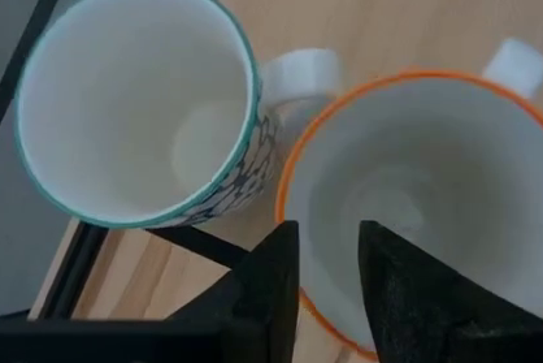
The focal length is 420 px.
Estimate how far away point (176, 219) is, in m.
0.13
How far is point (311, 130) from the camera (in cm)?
12.1
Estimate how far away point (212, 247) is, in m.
0.20
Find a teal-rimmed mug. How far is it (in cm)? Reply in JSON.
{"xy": [133, 103], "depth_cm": 15.5}
